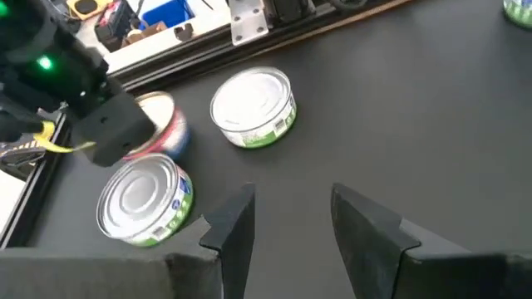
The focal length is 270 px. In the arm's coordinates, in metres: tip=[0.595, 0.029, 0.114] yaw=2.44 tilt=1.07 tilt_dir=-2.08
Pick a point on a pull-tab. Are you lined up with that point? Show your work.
Pull-tab: pixel (165, 126)
Going straight down, the gripper lands at: (333, 271)
Gap right in the image: about -0.144 m
Gap up in the image: about 0.140 m
Image right, in the arm's axes = (cos(yaw), sin(yaw)) = (cos(2.44), sin(2.44)) = (-0.764, 0.645)
Image up, in the arm's axes = (-sin(yaw), cos(yaw)) = (-0.645, -0.764)
Move = gap right * image right + gap up * image up = -0.144 * (-0.764, 0.645) + 0.140 * (-0.645, -0.764) = (0.020, -0.200) m
Goal = tip + move = (0.595, 0.029) + (0.020, -0.200) = (0.615, -0.171) m
Length of the move = sqrt(0.020^2 + (-0.200)^2) = 0.201 m
Lined up (within 0.02 m)? 0.201 >= 0.02, so no
